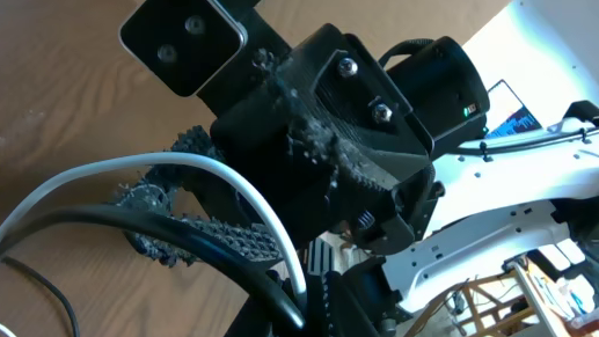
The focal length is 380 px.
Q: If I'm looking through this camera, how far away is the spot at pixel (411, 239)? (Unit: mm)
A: It's about 266 mm away.
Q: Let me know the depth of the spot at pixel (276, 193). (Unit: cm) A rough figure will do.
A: Its depth is about 16 cm.
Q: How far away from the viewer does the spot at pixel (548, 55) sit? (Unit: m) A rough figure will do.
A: 2.97 m, roughly.
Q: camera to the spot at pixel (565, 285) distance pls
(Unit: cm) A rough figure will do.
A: I'd estimate 183 cm.
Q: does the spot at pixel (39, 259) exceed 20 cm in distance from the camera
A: Yes
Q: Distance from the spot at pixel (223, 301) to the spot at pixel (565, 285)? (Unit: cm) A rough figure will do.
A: 200 cm or so.
